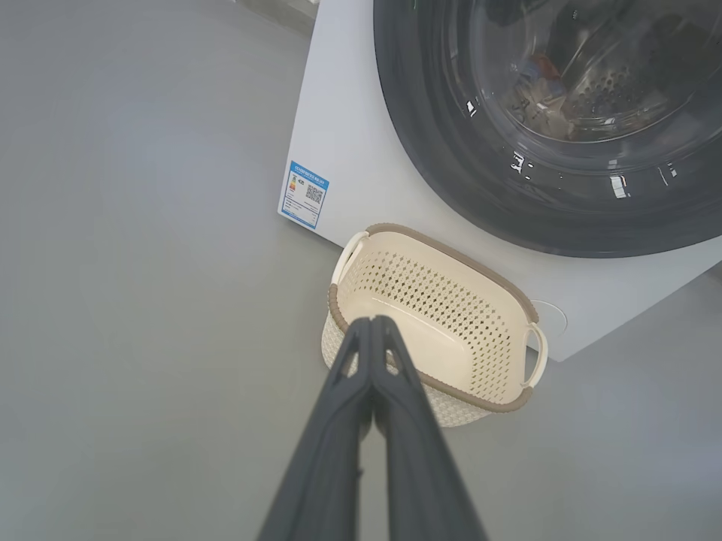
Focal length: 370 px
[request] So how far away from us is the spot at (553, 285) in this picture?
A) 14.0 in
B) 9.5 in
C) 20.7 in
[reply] C) 20.7 in
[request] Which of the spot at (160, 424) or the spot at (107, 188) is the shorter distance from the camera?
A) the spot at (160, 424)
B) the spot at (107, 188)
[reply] A) the spot at (160, 424)
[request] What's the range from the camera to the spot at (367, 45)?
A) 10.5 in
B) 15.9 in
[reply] B) 15.9 in
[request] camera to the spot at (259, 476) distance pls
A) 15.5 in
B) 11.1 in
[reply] A) 15.5 in
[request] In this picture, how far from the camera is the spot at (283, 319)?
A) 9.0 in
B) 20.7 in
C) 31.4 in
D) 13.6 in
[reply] B) 20.7 in
